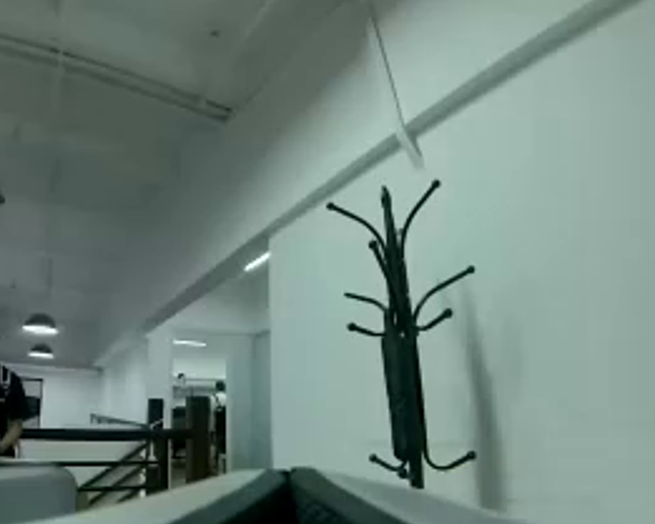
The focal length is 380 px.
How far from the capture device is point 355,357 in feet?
4.802

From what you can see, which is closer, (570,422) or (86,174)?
(570,422)

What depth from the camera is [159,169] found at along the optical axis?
12.320 feet

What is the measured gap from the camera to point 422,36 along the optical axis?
140.9 cm

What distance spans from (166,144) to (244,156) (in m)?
1.320

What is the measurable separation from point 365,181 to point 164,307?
2909mm

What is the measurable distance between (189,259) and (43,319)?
13.352 ft

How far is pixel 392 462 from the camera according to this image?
3.905ft

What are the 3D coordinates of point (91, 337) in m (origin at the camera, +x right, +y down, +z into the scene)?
(-4.014, 1.280, 5.671)

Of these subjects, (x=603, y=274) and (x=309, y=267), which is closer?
(x=603, y=274)

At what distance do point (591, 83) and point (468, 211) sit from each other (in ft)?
1.725

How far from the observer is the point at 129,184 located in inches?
154.33

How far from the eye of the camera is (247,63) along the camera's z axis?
2488 millimetres

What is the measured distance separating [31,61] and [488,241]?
3.185 metres

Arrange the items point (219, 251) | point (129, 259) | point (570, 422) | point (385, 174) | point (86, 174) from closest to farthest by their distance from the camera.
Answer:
point (570, 422) < point (385, 174) < point (219, 251) < point (86, 174) < point (129, 259)

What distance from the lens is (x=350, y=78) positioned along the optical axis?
1780 mm

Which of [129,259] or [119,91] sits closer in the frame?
[119,91]

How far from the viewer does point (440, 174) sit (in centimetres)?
130.9

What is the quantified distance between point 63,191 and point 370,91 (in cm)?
396.9

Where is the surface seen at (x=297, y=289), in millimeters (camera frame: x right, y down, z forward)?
(-149, 137, 1871)

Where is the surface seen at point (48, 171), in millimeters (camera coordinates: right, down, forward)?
(-3020, -1026, 3467)

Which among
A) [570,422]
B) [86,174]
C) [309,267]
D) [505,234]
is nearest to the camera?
[570,422]

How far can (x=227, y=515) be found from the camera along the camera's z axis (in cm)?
7.7
